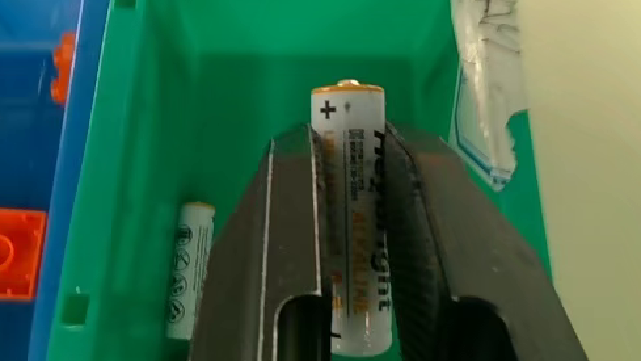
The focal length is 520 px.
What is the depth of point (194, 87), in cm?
20.8
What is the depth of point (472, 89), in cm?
14.5
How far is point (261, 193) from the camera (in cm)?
7.0
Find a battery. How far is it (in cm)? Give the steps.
Position in the image: (348, 110)
Opposite edges: (347, 80), (355, 356)
Apparent size = √((355 - 347)² + (356 - 80)²) = 276 px
Physical size ≈ 4.8 cm
Depth = focal length · physical size / apparent size = 520 · 4.8 / 276 = 9.0 cm
